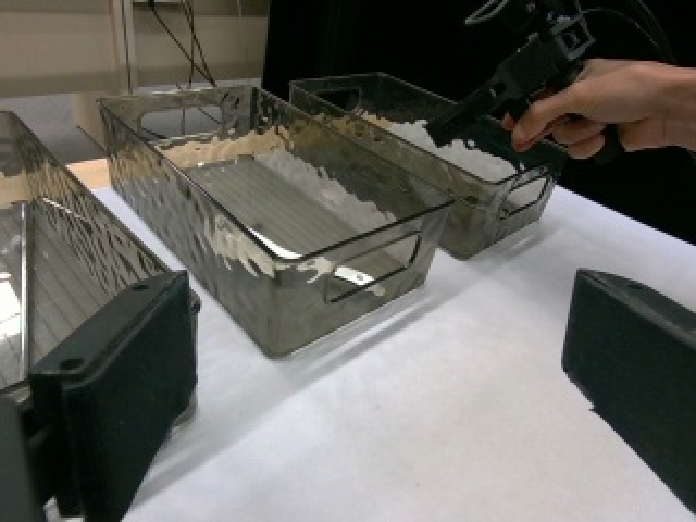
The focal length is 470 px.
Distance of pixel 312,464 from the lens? About 23.7 cm.
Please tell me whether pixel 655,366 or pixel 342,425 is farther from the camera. Pixel 342,425.
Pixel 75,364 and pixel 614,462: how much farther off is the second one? About 20.1 cm.
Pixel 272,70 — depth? About 147.5 cm.
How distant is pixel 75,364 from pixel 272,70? About 154.9 cm.
